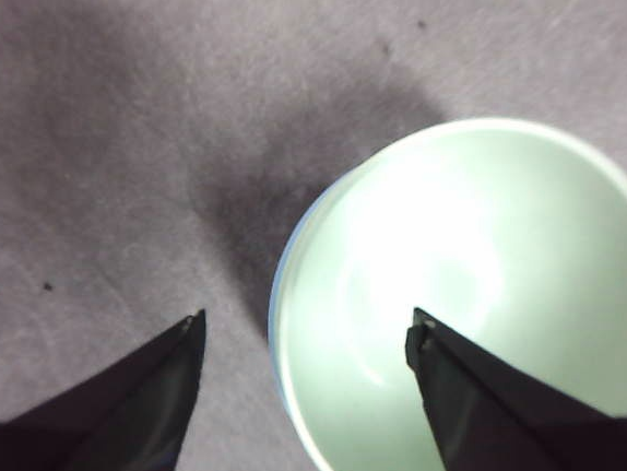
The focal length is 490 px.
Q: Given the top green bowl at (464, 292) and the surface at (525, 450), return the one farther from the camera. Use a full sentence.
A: Of the top green bowl at (464, 292) and the surface at (525, 450), the camera is farther from the top green bowl at (464, 292).
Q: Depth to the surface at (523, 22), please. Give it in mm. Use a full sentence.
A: The surface at (523, 22) appears at a camera distance of 278mm.
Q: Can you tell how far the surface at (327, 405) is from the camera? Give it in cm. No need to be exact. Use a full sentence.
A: In camera coordinates, the surface at (327, 405) has a depth of 20cm.
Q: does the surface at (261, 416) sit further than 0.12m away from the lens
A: Yes
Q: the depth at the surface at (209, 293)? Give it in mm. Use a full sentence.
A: The surface at (209, 293) appears at a camera distance of 232mm.
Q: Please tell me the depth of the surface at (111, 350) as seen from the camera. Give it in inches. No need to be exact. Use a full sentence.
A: Seen from the camera, the surface at (111, 350) lies at a depth of 9in.
